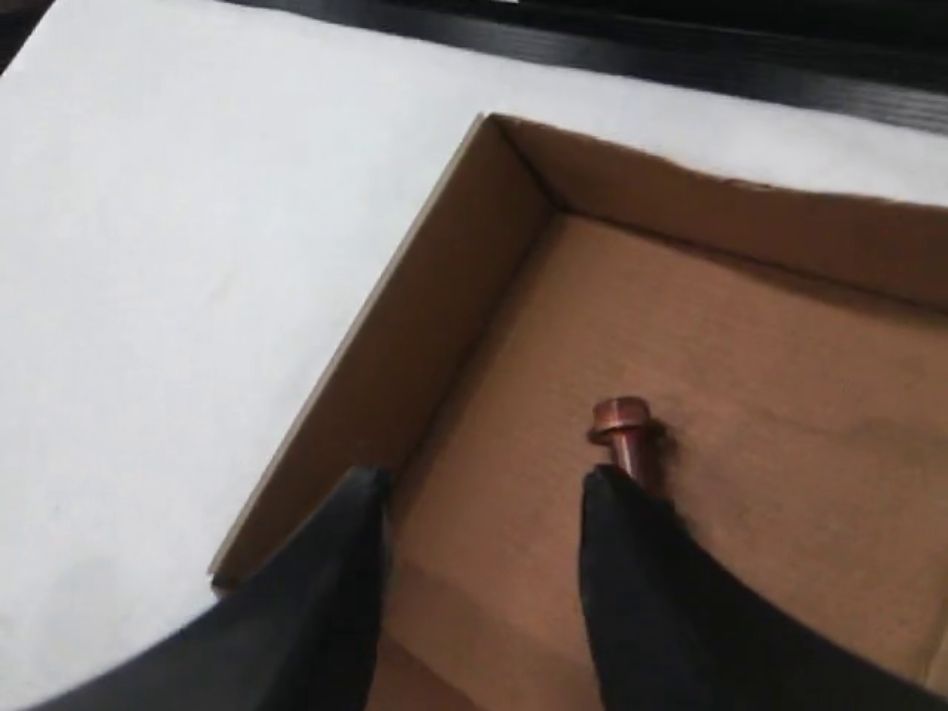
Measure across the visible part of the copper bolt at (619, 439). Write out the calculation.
Actual span ≈ 1.5 cm
Endpoints: (589, 438), (643, 441)
Span in the image = √((643 - 589)² + (441 - 438)²) = 54 px
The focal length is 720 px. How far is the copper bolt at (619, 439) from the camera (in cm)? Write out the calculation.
Distance from the camera = focal length · actual span / span in the image = 720 · 1.5 / 54 = 20.0 cm
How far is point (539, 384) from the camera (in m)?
0.222
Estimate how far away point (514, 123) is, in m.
0.206
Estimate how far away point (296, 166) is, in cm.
32.3
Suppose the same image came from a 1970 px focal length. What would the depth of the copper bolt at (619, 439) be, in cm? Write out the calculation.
Distance from the camera = focal length · actual span / span in the image = 1970 · 1.5 / 54 = 54.7 cm
